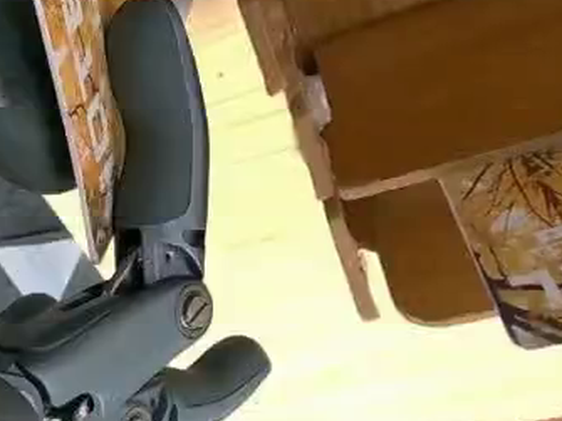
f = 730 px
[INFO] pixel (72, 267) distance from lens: 154.2 centimetres.
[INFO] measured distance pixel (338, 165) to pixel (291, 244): 21.6 centimetres.
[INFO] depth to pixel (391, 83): 17.4 centimetres.
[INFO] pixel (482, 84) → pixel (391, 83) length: 1.9 centimetres.
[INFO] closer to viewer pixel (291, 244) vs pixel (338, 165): Pixel (338, 165).
